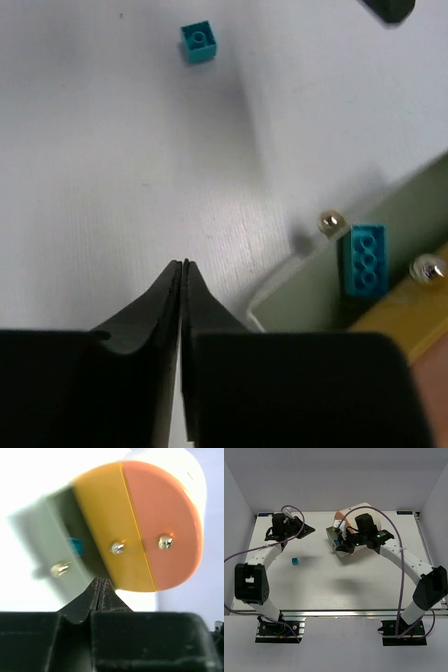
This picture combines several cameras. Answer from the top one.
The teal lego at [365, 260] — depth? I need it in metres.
0.282 m
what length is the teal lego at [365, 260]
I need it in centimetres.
5.7 cm
